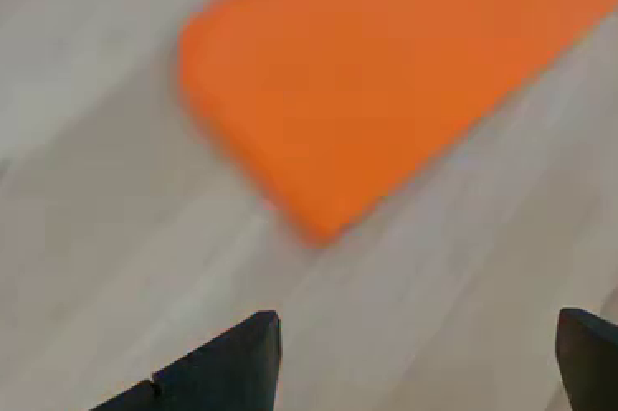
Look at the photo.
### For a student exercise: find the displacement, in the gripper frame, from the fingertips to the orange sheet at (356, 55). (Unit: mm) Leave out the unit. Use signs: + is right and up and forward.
[-14, 50, 120]

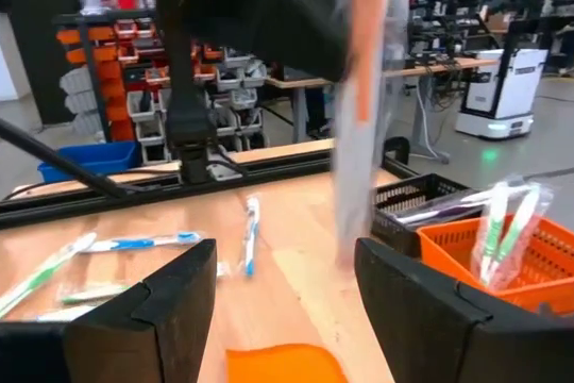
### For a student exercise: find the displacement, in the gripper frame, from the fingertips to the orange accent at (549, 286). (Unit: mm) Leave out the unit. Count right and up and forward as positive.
[249, -125, 154]

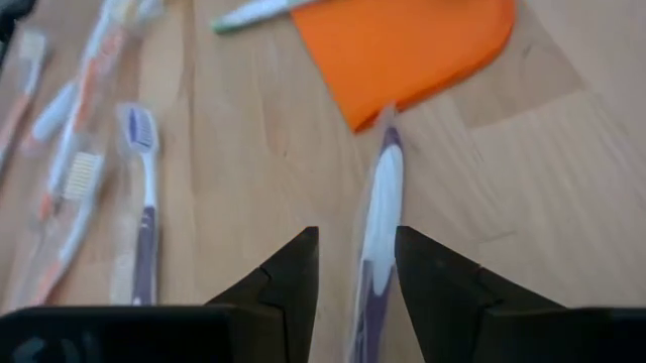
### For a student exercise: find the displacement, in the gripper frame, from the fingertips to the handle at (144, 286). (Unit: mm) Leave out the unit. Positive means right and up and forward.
[-101, -51, 38]

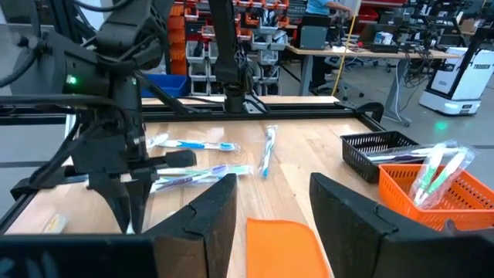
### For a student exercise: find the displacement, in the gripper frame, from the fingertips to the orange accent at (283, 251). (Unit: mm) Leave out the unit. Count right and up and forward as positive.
[37, -200, 163]

